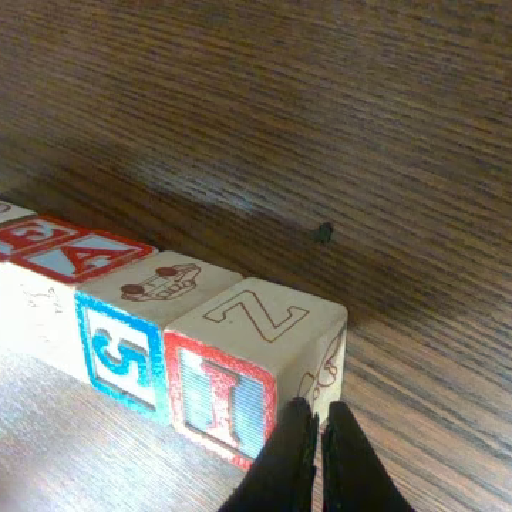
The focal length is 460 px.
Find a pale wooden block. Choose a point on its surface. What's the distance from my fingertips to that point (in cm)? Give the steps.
Where the fingertips would meet: pixel (315, 424), depth: about 9.5 cm
Pale wooden block: pixel (131, 303), depth: about 10.5 cm
Ahead = object depth - fingertip depth = 10.5 - 9.5 = 1.0 cm
Right of the fingertips: about -4.2 cm
Down from the fingertips: about -2.4 cm
Distance = sqrt(ahead^2 + right^2 + down^2) = sqrt(1.0^2 + (-4.2)^2 + (-2.4)^2) = 4.9 cm
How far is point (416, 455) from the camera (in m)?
0.114
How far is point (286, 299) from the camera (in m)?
0.111
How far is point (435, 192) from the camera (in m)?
0.090
